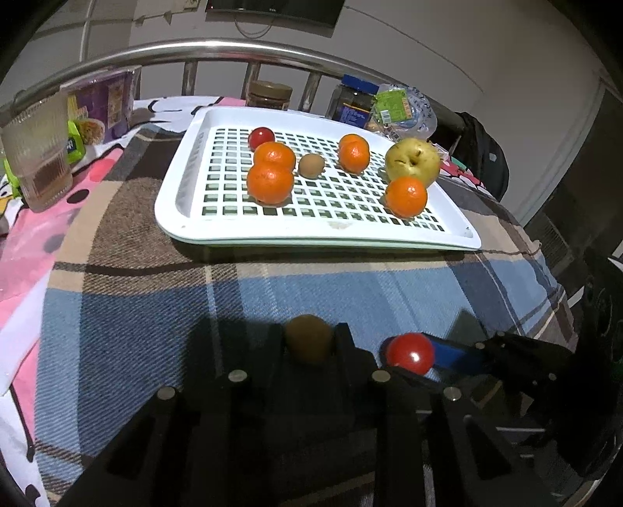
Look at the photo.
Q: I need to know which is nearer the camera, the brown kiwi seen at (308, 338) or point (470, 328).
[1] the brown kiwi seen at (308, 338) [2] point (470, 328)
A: 1
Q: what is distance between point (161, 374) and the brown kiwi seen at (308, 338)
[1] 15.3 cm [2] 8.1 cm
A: 2
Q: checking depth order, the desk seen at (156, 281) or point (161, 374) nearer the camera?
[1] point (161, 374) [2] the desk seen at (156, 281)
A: 1
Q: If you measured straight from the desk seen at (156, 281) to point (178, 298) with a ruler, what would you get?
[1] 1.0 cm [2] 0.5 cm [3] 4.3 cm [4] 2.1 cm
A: 4
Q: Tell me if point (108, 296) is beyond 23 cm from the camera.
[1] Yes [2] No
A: 2
